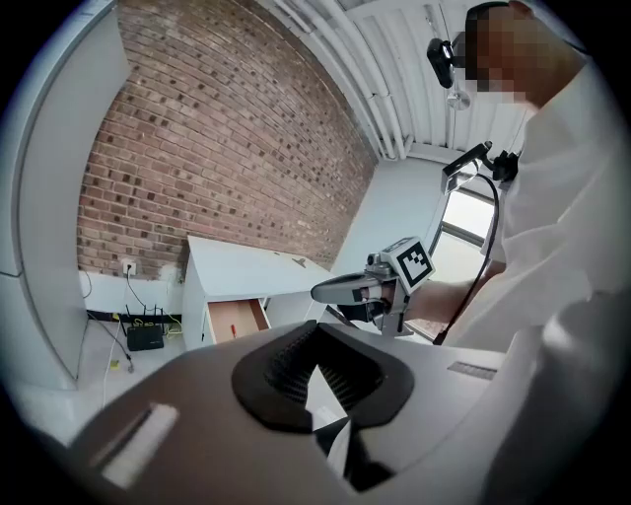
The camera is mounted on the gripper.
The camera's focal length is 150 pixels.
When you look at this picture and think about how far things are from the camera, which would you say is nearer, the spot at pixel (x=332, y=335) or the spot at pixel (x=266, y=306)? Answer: spot at pixel (x=332, y=335)
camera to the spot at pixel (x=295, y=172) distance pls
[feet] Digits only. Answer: 4.0
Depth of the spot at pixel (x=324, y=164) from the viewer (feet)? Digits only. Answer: 4.7
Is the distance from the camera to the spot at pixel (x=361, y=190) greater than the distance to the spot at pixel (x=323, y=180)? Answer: Yes
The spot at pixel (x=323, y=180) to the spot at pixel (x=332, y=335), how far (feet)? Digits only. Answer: 5.4
